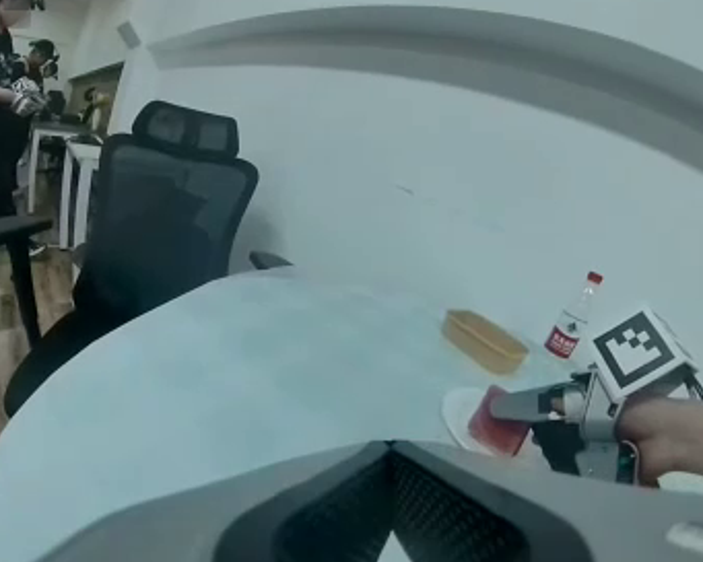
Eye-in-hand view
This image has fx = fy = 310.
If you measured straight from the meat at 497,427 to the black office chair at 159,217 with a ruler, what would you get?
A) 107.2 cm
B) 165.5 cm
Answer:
A)
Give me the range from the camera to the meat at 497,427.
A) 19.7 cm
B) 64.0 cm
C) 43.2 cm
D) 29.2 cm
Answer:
D)
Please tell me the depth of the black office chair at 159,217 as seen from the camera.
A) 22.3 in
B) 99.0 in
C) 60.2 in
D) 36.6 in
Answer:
D)
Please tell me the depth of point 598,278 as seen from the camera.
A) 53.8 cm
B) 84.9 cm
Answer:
A)
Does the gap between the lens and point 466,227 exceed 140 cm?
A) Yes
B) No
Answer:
B)
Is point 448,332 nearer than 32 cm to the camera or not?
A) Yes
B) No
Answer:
B)
